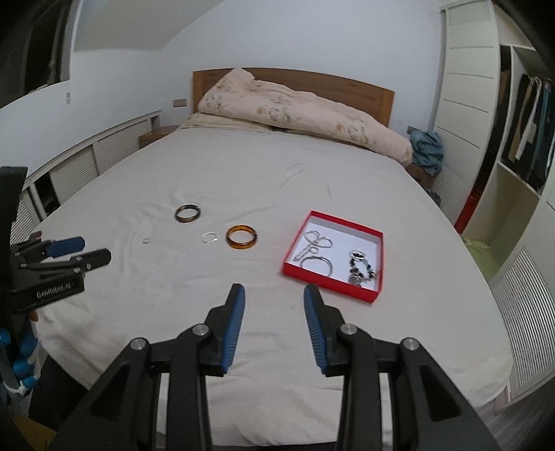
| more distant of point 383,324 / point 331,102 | Point 331,102. |
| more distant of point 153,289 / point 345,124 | Point 345,124. |
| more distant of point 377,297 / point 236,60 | Point 236,60. |
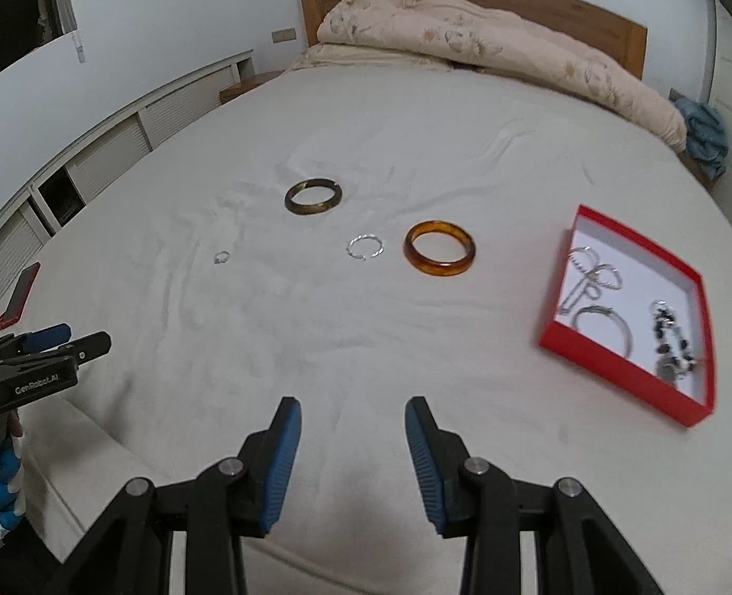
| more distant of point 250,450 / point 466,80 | Point 466,80. |
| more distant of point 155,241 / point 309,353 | Point 155,241. |
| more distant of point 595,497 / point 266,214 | Point 266,214. |
